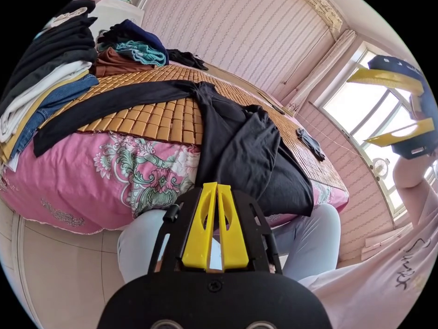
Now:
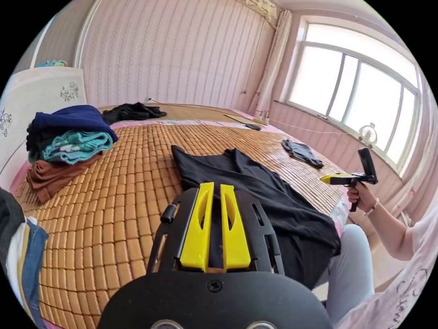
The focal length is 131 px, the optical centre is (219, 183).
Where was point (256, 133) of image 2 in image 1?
[278, 113]
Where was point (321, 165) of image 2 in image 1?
[322, 159]
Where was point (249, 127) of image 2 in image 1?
[274, 108]
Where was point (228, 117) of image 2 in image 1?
[260, 94]
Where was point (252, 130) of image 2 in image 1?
[275, 110]
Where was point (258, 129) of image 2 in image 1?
[282, 113]
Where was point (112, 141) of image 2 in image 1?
[165, 62]
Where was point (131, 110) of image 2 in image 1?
[180, 55]
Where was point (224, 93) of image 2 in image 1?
[265, 76]
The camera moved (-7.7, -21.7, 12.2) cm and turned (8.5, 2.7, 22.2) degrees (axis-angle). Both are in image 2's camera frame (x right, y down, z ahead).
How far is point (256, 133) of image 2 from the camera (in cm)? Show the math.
Same point in image 1: (278, 113)
Lens distortion: too large to triangulate
Depth by eye ≈ 107.4 cm
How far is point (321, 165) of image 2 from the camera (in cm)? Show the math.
Same point in image 1: (322, 159)
Lens distortion: too large to triangulate
Depth by eye ≈ 74.9 cm
